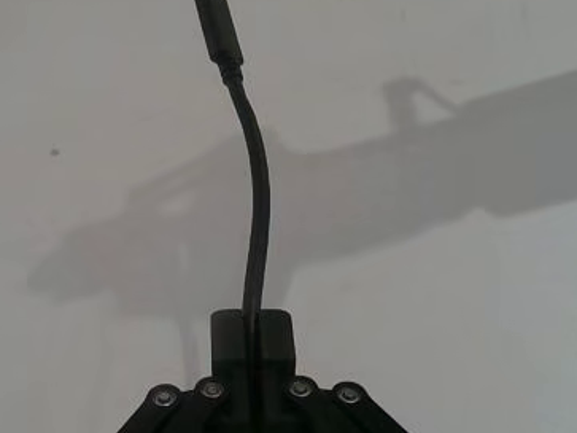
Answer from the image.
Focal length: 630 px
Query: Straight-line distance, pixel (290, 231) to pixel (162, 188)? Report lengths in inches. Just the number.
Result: 3.4
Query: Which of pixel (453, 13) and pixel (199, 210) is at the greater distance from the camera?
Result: pixel (453, 13)
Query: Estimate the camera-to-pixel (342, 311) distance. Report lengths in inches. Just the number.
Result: 10.4
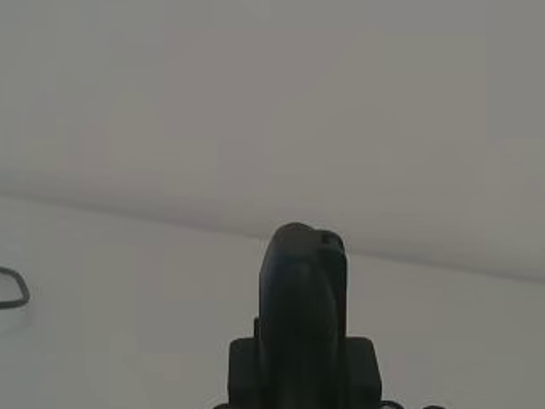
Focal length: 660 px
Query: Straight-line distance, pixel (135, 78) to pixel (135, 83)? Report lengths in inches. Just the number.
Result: 0.2
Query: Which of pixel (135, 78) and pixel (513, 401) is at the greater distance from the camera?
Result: pixel (135, 78)
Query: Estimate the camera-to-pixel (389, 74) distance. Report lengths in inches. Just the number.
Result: 20.9
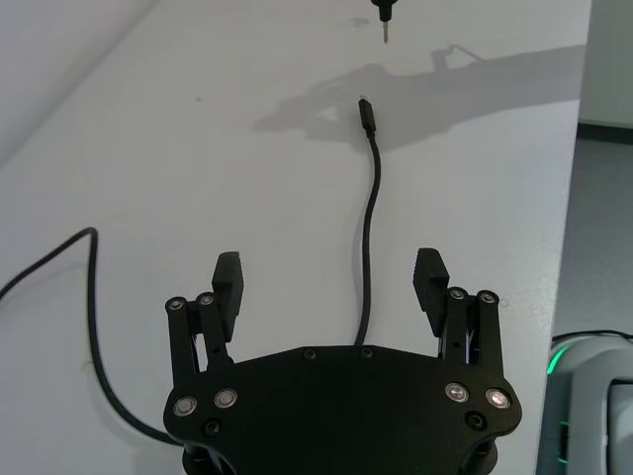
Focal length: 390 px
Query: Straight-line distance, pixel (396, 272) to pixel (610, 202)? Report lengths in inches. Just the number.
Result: 44.7
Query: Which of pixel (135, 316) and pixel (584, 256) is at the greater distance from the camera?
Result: pixel (584, 256)
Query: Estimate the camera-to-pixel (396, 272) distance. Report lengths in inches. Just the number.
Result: 10.9
